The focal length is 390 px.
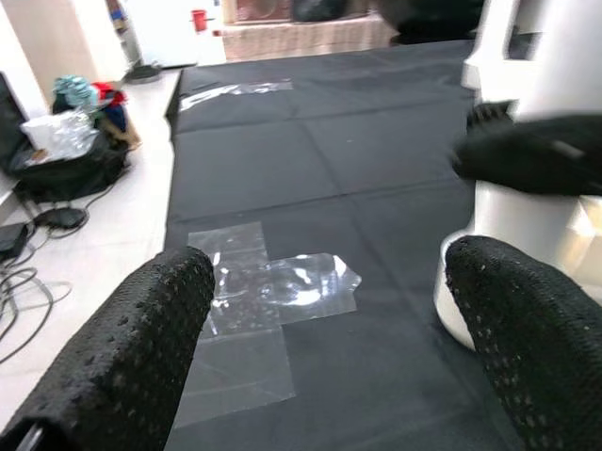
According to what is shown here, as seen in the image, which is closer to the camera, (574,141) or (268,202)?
(574,141)

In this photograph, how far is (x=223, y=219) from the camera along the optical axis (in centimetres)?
29.8

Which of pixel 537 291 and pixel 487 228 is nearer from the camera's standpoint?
pixel 537 291

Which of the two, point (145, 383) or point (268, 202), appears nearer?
point (145, 383)

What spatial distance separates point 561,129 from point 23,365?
1302 millimetres

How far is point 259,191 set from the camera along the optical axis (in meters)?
0.331

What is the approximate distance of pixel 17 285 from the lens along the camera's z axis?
4.290 ft

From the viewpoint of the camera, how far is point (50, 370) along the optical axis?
5.9cm

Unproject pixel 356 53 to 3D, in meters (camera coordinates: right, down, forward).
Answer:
(0.110, -0.338, 0.751)

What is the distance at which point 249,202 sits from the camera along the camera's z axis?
316 mm

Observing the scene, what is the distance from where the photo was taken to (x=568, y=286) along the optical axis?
6.8 centimetres

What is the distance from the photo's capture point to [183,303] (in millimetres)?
79

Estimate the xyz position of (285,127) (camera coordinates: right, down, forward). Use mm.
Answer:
(-17, -114, 448)

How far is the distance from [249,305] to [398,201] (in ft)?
0.491

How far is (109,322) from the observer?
64mm

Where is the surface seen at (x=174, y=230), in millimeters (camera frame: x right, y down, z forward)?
(-95, 3, 293)

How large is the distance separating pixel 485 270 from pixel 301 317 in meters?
0.142

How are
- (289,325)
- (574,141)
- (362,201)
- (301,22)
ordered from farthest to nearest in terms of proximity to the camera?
(301,22), (362,201), (289,325), (574,141)

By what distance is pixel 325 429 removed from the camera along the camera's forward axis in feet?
0.530

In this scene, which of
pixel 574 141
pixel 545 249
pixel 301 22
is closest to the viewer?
pixel 574 141

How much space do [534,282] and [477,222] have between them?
113 millimetres

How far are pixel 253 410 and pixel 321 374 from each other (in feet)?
0.115
